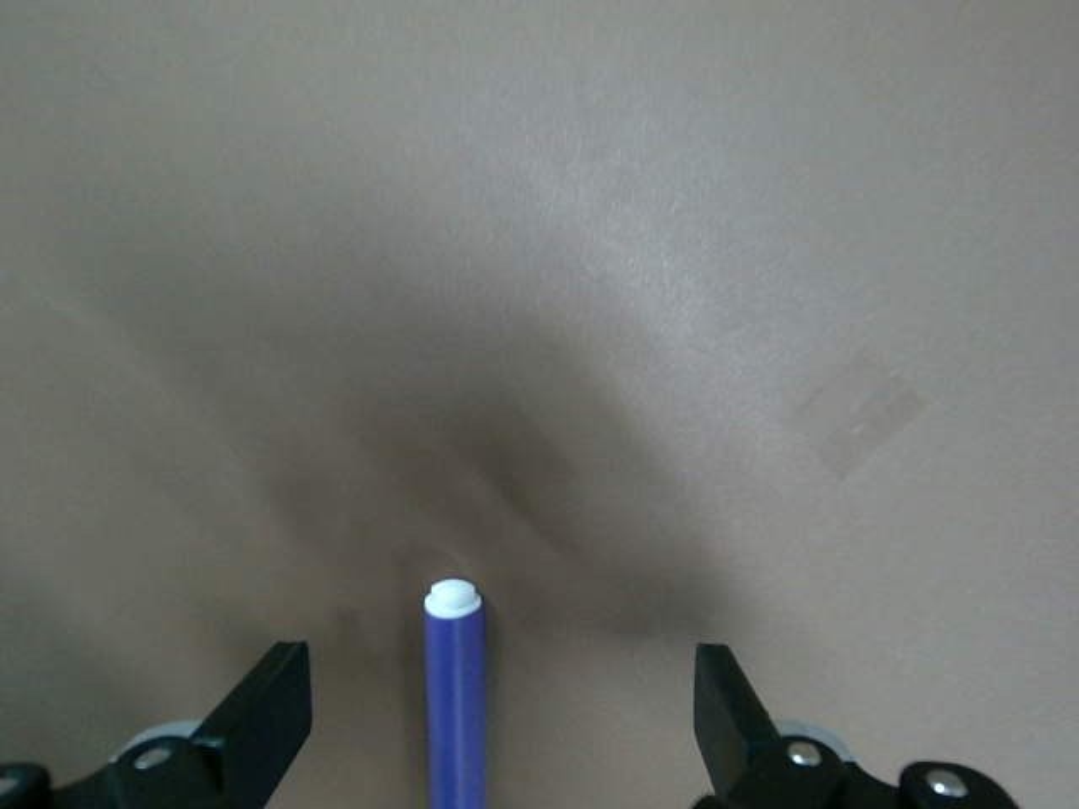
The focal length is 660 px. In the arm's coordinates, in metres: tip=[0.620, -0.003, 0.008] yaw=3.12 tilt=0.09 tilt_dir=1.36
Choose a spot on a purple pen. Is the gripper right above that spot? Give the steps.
Purple pen: pixel (450, 605)
Spot straight below the gripper: (508, 627)
Gap right in the picture ≈ -0.014 m
Gap up in the picture ≈ 0.009 m
Picture right, in the arm's axes = (cos(yaw), sin(yaw)) = (cos(3.12), sin(3.12)) = (-1.000, 0.022)
Picture up, in the arm's axes = (-sin(yaw), cos(yaw)) = (-0.022, -1.000)
Move = gap right * picture right + gap up * picture up = -0.014 * (-1.000, 0.022) + 0.009 * (-0.022, -1.000) = (0.014, -0.009) m
Goal = tip + move = (0.620, -0.003) + (0.014, -0.009) = (0.634, -0.012) m
Distance to move = sqrt(0.014^2 + (-0.009)^2) = 0.017 m
Lined up (within 0.02 m)? 0.017 < 0.02, so yes
